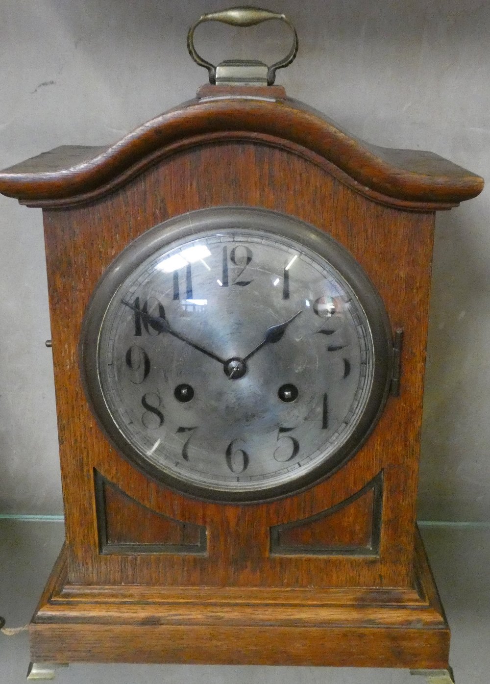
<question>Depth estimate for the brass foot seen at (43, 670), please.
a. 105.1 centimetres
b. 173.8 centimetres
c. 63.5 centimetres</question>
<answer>c</answer>
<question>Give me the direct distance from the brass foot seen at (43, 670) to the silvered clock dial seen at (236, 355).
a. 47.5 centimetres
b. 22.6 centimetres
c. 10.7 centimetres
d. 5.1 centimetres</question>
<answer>b</answer>
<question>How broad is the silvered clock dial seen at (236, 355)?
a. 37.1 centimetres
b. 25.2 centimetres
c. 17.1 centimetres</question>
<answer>c</answer>
